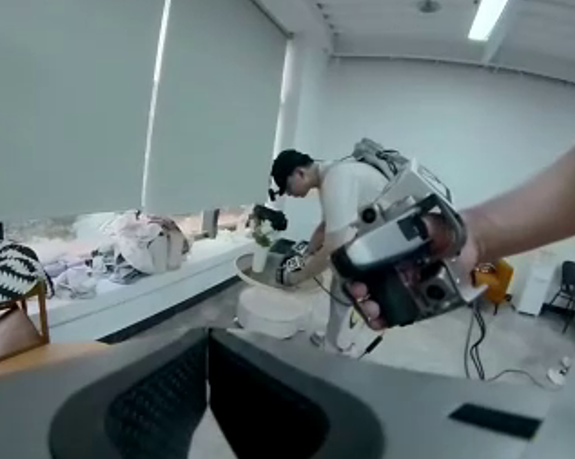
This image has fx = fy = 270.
depth at point 256,191 (centimeters) = 280
depth to point 95,153 (centimeters) = 113
point 38,39 vs point 360,127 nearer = point 38,39
farther of point 438,53 and point 135,193 = point 438,53
point 2,311 distance from viewpoint (centimeters) = 71
spatial distance point 95,153 to point 38,39 (centimeters) = 63
